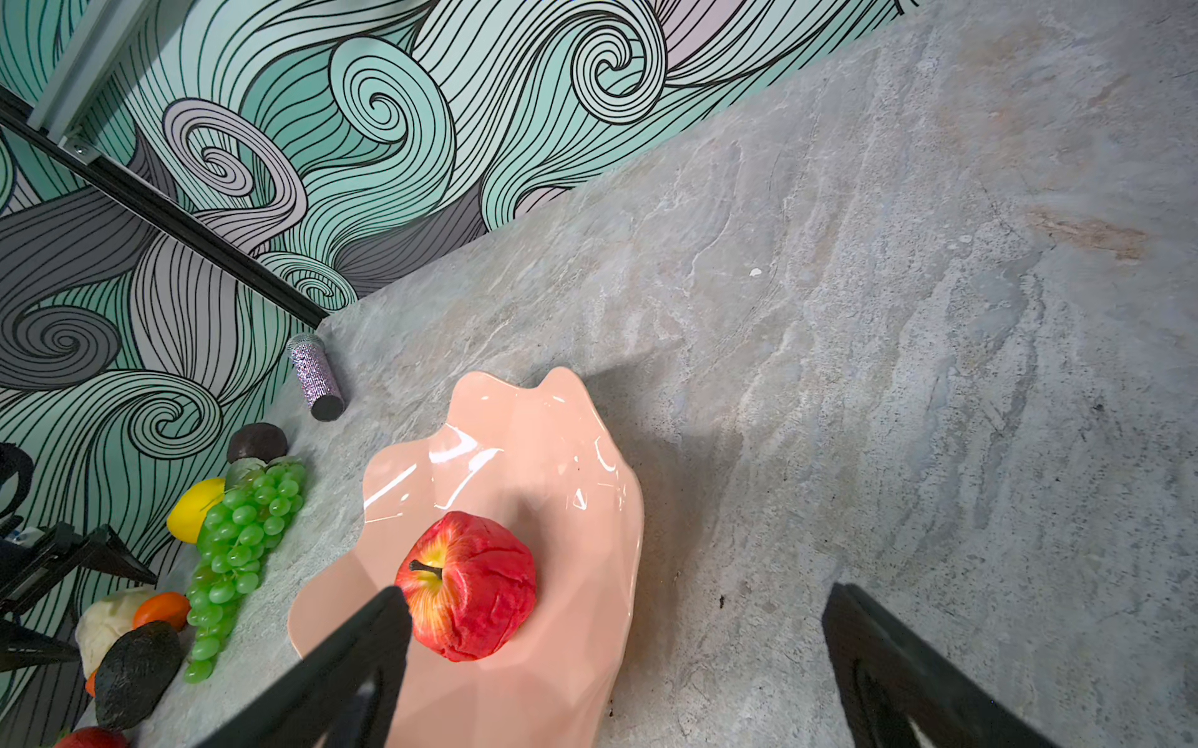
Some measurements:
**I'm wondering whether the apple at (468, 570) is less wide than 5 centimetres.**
Nope

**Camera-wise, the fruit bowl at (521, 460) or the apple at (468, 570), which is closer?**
The closer one is the apple.

